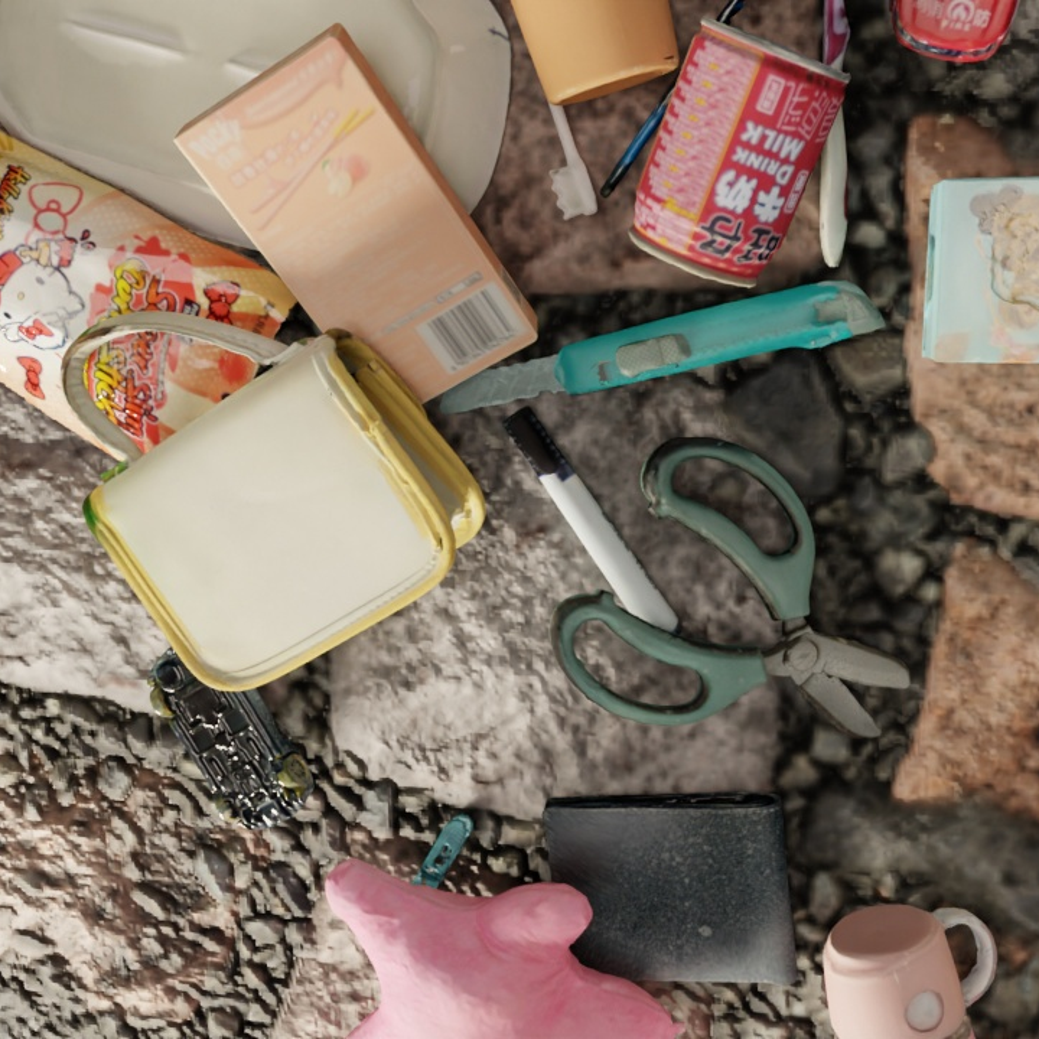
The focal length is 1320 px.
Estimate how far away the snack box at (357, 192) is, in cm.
58.2
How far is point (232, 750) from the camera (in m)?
0.658
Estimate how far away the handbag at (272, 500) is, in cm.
60.9
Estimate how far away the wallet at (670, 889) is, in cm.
65.3
